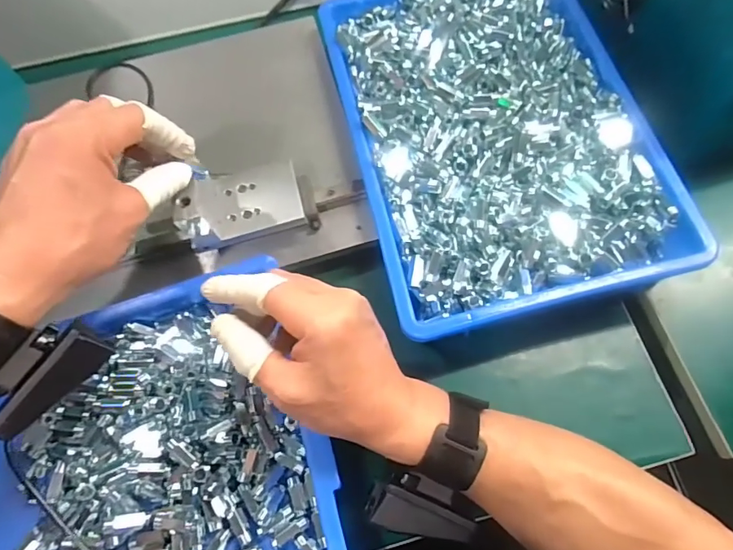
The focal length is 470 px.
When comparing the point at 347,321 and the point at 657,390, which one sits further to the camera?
the point at 657,390

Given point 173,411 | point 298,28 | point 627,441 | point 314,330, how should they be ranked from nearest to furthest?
point 314,330 → point 627,441 → point 173,411 → point 298,28

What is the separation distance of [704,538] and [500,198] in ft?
0.865

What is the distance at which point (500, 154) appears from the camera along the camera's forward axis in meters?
0.386

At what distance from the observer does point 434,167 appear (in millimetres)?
383

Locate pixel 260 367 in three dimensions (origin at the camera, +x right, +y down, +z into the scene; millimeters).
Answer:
(-60, 54, 284)

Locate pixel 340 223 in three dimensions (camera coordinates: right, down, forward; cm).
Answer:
(-2.0, -4.5, 42.1)

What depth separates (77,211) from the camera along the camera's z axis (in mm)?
277

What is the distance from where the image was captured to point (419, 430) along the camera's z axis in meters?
0.289

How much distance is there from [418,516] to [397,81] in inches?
13.67

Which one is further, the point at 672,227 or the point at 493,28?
the point at 493,28

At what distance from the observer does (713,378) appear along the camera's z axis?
354 mm

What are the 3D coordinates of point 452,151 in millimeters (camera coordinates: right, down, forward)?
(74, -104, 393)

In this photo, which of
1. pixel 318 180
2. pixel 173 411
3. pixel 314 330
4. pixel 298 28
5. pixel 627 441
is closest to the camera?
pixel 314 330

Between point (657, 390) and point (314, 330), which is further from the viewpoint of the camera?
point (657, 390)

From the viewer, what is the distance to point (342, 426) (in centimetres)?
28.3

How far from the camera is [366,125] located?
413 millimetres

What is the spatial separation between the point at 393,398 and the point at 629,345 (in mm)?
216

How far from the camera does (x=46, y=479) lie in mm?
373

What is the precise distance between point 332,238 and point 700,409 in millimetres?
333

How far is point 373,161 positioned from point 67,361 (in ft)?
0.834

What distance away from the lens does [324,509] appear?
314 millimetres

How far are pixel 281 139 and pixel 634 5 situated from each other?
1.151 ft
